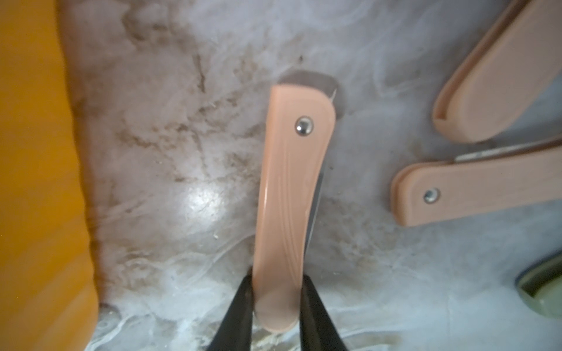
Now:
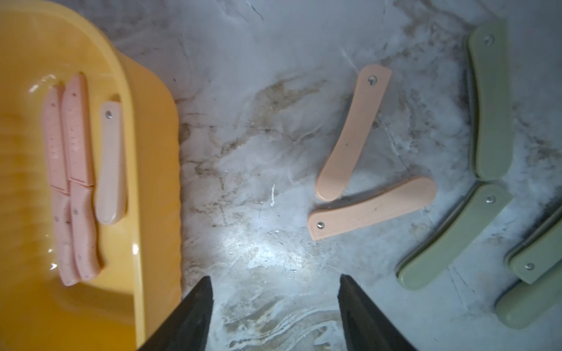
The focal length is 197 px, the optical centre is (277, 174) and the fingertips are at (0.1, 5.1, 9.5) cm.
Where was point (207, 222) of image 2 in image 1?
[162, 169]
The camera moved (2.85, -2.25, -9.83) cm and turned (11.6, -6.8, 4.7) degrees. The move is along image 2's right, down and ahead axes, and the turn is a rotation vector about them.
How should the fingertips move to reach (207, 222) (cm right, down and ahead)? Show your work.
Match in image 1: (162, 169)
Lens distortion: small
Corrected for the turn = (162, 169) rotated by (-11.6, 6.8, -4.7) degrees = (191, 217)
Parallax in x = 191 - 207 = -16 px
Pixels from centre = 191 - 277 = -86 px
Depth = (focal length * move right - pixels from centre * move ahead) / parallax = (197 * 2.85 - (-86) * (-9.83)) / (-16) = (561.45 - 845.38) / (-16) = -283.93 / (-16) = 17.7 cm
Right of the camera: about -6.3 cm
Down from the camera: about 4.0 cm
Offset = (right, down, depth) - fingertips = (-6.3, 4.0, 17.7) - (0.1, 5.1, 9.5) = (-6.4, -1.1, 8.2) cm
Between the fingers? no
